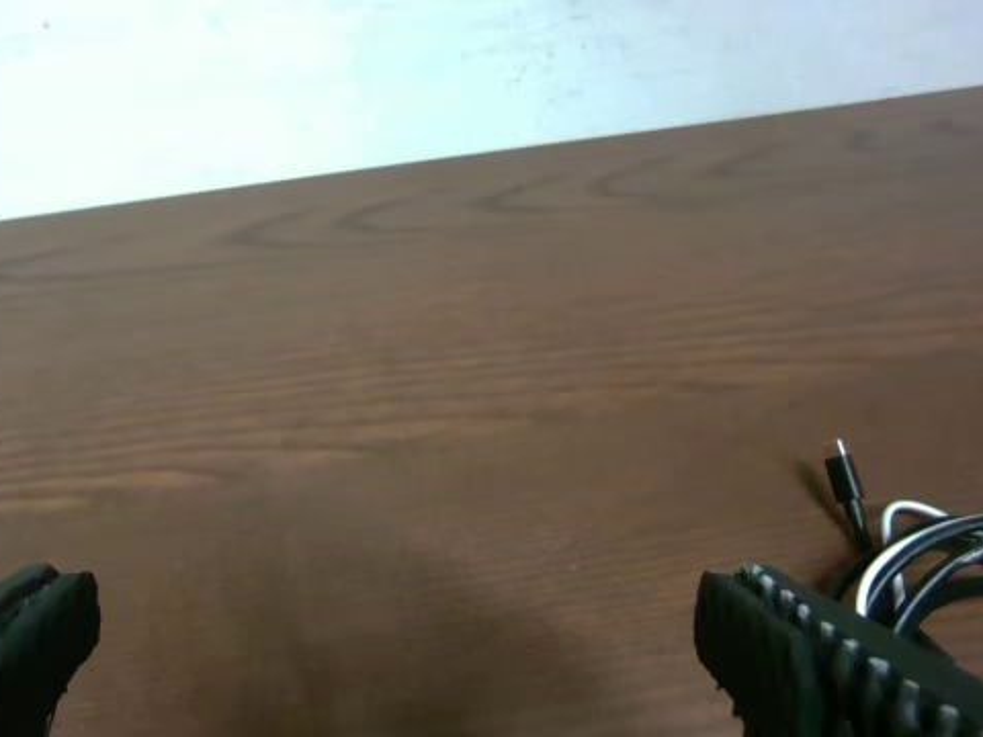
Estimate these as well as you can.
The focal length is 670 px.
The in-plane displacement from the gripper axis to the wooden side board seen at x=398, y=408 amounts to 0.1 cm to the left and 10.3 cm down.
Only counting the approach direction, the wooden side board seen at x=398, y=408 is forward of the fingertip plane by 24.1 cm.
